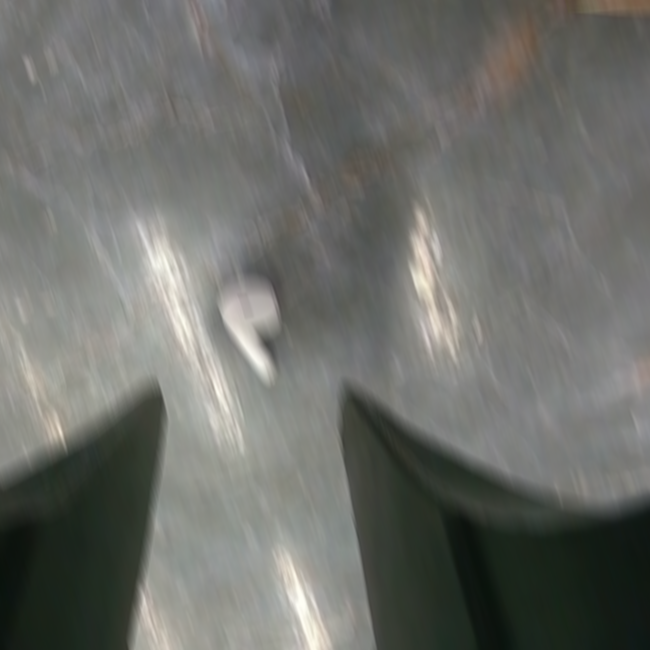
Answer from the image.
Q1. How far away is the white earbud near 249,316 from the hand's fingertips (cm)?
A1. Roughly 2.7 cm.

